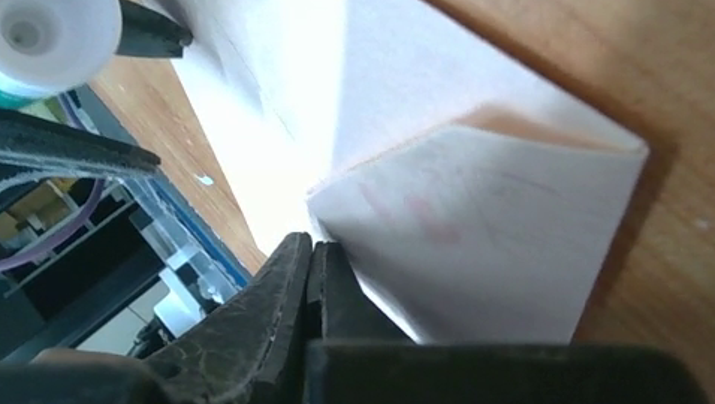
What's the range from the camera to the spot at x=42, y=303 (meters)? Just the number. 4.290
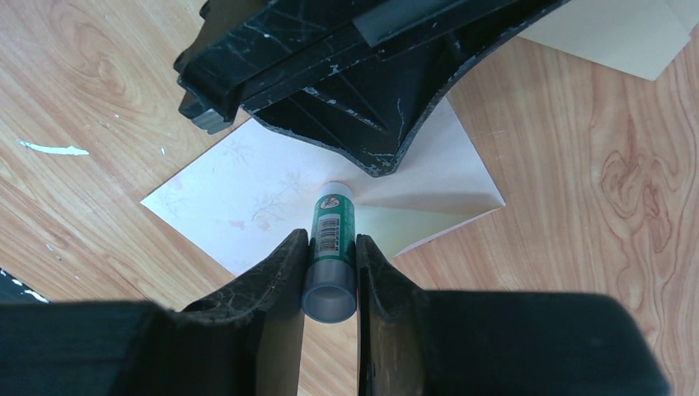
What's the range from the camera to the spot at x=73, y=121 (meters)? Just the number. 0.169
